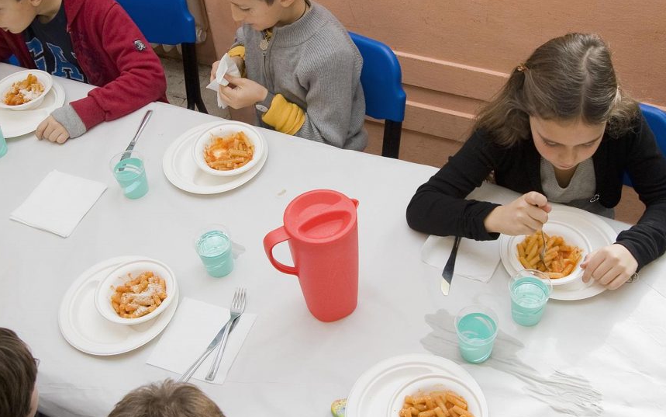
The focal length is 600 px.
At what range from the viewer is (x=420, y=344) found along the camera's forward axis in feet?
4.12

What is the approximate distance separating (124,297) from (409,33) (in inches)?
68.8

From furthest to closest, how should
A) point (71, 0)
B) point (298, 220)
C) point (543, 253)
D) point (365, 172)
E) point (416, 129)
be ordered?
point (416, 129), point (71, 0), point (365, 172), point (543, 253), point (298, 220)

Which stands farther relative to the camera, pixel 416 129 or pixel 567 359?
pixel 416 129

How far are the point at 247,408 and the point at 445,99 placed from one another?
6.29ft

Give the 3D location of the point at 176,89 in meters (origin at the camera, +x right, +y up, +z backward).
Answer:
(-0.97, 0.74, -3.71)

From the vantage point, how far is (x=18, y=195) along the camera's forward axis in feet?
5.48

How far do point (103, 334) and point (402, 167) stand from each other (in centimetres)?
86

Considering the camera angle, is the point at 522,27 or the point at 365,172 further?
the point at 522,27

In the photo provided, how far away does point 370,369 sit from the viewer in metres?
1.19

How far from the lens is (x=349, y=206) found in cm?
115

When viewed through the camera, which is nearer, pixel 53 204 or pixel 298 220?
pixel 298 220

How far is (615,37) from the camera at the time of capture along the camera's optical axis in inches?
87.9

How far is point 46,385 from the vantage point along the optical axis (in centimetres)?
126

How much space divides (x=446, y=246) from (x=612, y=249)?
35 cm

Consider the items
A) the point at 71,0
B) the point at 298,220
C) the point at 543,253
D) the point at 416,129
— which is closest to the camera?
the point at 298,220

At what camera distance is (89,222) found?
5.20 ft

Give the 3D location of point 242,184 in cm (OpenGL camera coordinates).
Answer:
(-25, 7, -163)

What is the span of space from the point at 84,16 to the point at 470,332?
167 centimetres

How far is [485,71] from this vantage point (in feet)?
8.33

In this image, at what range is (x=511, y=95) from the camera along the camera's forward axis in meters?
1.48

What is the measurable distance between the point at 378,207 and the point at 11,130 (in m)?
1.20

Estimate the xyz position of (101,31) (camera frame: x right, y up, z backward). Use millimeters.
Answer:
(-793, 606, -2039)
